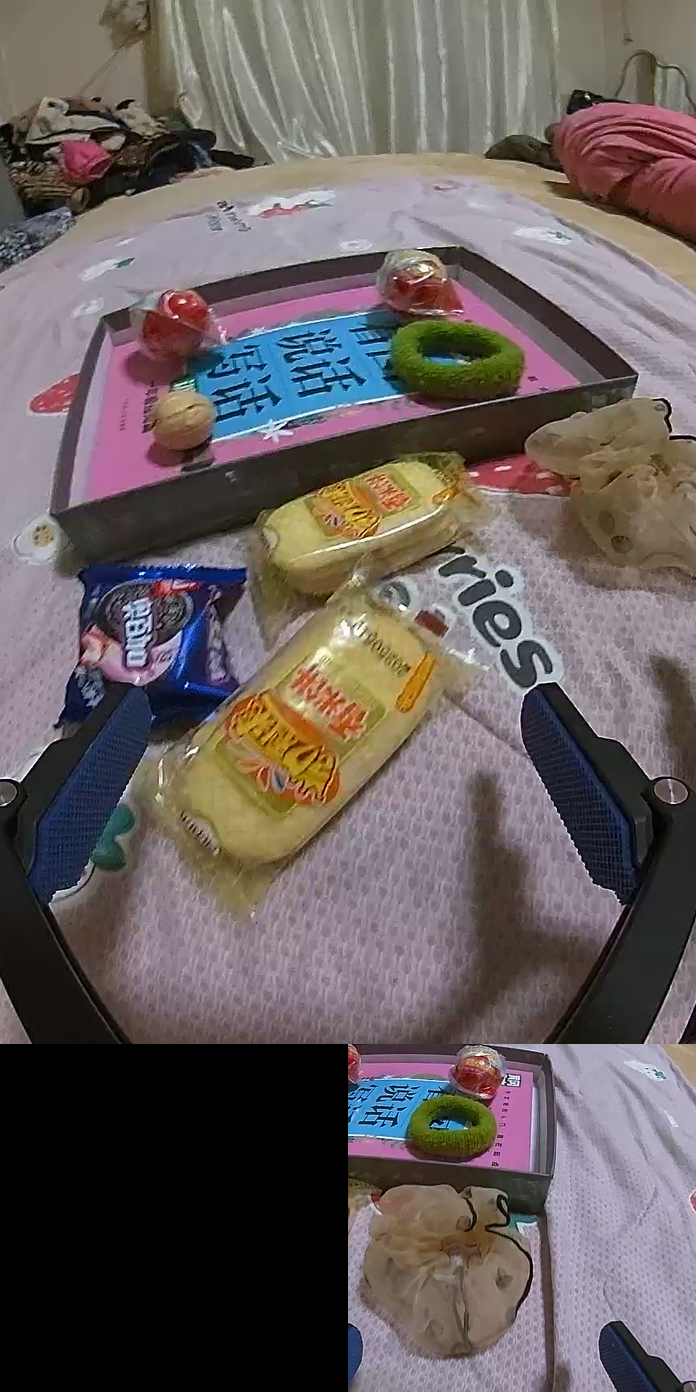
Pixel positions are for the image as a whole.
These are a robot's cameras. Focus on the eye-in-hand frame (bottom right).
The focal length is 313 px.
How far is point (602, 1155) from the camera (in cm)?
25.4
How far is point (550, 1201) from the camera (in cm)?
21.2
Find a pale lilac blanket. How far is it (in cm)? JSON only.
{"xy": [613, 1198], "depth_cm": 22.1}
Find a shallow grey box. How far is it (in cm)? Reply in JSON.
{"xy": [385, 1175], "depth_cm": 20.8}
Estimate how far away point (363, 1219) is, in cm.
20.5
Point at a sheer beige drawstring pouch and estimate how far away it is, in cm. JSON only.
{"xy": [448, 1269], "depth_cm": 14.6}
